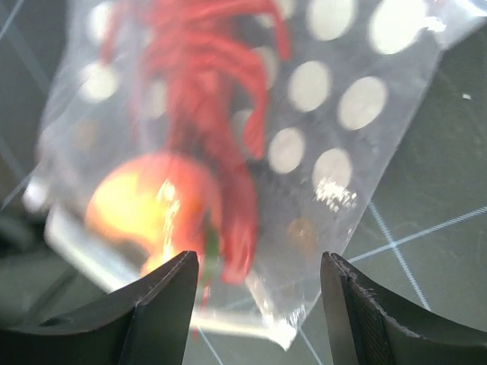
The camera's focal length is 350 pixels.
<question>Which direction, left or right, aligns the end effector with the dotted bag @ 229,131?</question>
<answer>Left</answer>
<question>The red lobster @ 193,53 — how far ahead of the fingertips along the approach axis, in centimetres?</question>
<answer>Approx. 16.3 cm</answer>
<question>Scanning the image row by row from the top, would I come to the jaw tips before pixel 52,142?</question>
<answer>No</answer>
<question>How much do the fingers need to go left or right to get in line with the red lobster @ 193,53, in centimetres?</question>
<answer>Left by 4.7 cm</answer>
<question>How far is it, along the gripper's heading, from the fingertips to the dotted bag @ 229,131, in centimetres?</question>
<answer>Approx. 13.1 cm</answer>
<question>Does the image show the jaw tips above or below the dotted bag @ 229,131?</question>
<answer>Below</answer>
